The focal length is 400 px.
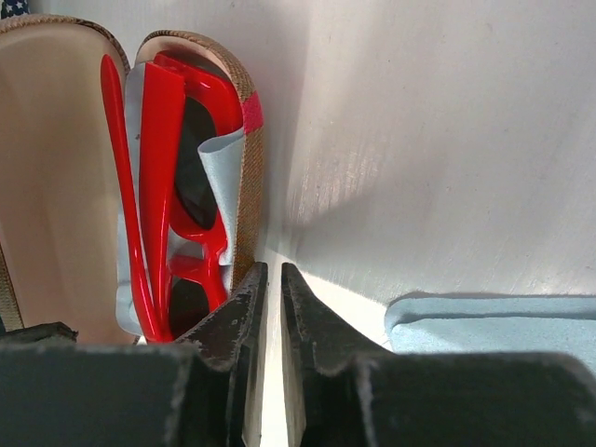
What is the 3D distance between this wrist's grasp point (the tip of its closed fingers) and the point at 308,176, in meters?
0.038

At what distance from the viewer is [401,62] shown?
0.105 m

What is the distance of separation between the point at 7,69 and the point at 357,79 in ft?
0.315

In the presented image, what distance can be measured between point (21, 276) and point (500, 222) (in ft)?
0.491

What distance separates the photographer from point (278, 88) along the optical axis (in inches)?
5.02

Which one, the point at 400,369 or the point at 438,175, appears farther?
the point at 438,175

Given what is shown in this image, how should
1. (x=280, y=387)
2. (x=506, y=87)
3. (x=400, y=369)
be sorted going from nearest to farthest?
(x=400, y=369)
(x=506, y=87)
(x=280, y=387)

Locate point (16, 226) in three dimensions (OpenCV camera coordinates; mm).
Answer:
(-90, 1, 123)

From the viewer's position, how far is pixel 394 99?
11.0cm

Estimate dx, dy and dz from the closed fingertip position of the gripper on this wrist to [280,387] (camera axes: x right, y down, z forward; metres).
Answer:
(0.001, 0.062, 0.043)

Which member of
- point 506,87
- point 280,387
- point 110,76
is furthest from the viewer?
point 280,387

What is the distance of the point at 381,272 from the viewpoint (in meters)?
0.135

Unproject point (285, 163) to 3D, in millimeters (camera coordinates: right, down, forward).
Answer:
(-5, -21, 138)

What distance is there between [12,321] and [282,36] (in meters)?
0.131

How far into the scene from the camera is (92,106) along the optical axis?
12.4 centimetres

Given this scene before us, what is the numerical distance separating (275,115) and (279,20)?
0.094 ft

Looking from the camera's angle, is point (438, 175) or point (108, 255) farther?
point (108, 255)

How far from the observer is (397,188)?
12.0 cm

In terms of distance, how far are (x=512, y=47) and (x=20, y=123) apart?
0.435 ft

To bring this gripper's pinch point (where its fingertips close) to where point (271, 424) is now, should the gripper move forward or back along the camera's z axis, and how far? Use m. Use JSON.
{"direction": "forward", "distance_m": 0.060}

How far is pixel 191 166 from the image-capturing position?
130mm

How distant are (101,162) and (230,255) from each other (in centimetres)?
5.7

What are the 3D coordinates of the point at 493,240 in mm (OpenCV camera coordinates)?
(53, 5, 111)

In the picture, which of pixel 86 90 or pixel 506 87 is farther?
pixel 86 90

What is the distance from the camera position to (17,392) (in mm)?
30

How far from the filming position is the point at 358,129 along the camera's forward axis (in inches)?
4.68

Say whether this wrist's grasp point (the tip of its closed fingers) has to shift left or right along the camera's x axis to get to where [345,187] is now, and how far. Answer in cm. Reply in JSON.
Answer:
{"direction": "right", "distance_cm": 2.4}
